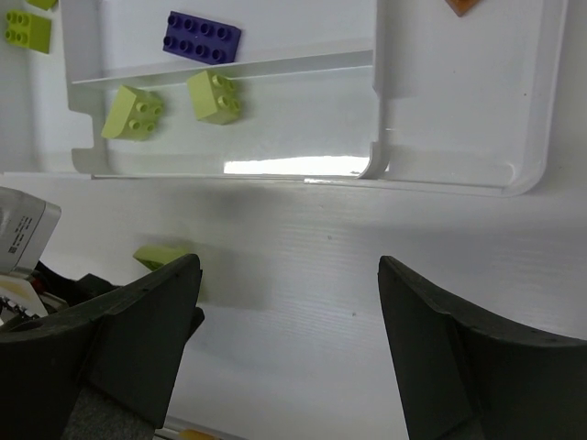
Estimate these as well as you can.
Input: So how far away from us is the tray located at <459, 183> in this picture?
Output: 23.8 centimetres
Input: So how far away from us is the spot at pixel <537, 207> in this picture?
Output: 22.4 centimetres
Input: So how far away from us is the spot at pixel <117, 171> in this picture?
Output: 34.0 centimetres
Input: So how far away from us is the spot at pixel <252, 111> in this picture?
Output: 28.2 centimetres
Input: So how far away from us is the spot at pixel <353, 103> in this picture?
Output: 25.4 centimetres
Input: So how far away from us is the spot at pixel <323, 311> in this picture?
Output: 28.6 centimetres
